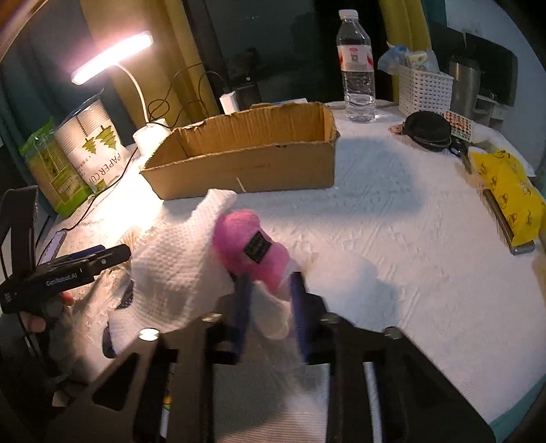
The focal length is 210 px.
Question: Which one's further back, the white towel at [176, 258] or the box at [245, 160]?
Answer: The box.

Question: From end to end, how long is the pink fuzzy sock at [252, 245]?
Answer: 0.073 meters.

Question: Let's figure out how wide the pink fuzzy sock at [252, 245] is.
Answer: 0.043 meters.

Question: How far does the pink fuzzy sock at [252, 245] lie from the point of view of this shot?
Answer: 0.161 meters.

